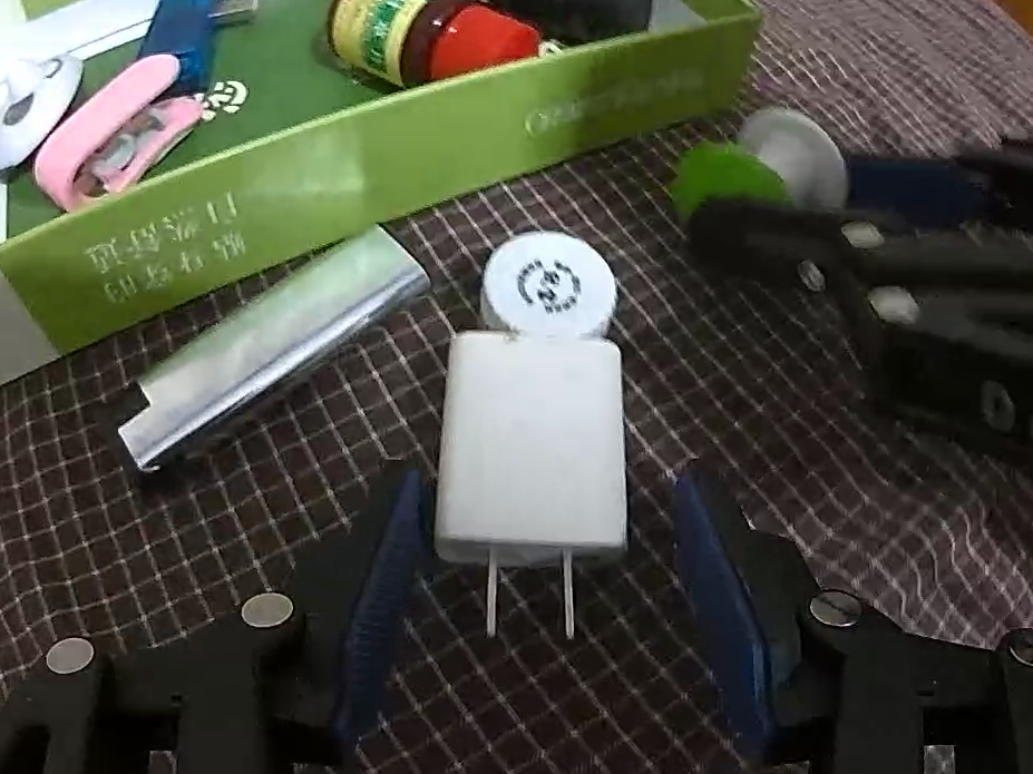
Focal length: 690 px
How far from the silver metal bar at [280, 349] is the red-capped jar at [436, 35]? Use mm. Format: JSON
Answer: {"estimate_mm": 88}
How far from the pink clip at [118, 129] is the small white round-capped bottle at [549, 287]? Use mm. Format: JSON
Answer: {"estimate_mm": 113}
How far from the blue USB stick at [187, 29] is the shallow green cardboard tray at [369, 179]? Use mm. Format: JSON
Answer: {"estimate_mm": 98}
In the real world, how wide is the small white round-capped bottle at [549, 287]? Use mm. Format: JSON
Answer: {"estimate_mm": 27}
Which is closer to where the photo was taken from, the pink clip at [118, 129] or the white rectangular plug-in charger at [533, 441]? Format: JSON
Answer: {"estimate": "white rectangular plug-in charger"}
Check which of the blue USB stick at [187, 29] and the small white round-capped bottle at [549, 287] is farther from the camera. Format: JSON
Answer: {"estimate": "blue USB stick"}
